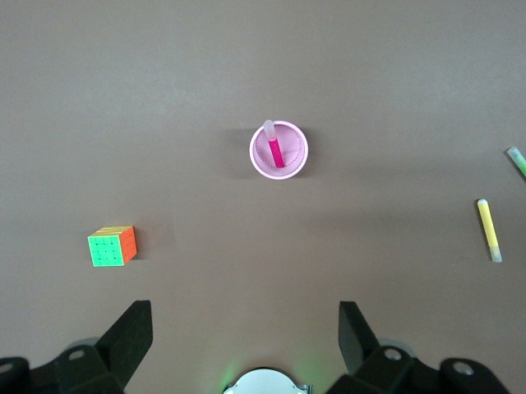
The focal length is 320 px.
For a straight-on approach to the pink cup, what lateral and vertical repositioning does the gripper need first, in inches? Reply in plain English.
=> Depth aside, aligning with the pink cup needs a move of 0.5 inches to the right and 3.1 inches up.
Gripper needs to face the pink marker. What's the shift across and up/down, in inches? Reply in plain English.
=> Relative to where the gripper currently aims, the pink marker lies 0.7 inches to the right and 5.2 inches up.
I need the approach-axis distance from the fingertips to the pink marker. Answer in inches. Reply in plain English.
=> For the fingertips to be even with the pink marker, the arm must advance 12.8 inches.
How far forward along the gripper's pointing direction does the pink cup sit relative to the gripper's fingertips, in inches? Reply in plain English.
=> The approach depth from the fingertips to the pink cup is about 14.7 inches.
